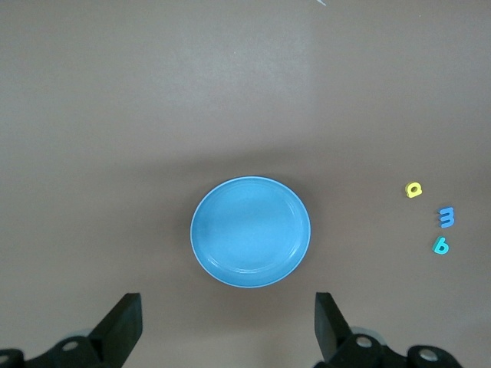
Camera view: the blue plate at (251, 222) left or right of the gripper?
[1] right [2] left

1

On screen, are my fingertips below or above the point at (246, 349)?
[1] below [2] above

2

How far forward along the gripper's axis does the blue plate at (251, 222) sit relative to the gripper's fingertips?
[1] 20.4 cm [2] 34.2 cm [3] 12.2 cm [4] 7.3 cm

2

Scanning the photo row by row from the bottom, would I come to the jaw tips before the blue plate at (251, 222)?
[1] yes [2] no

1

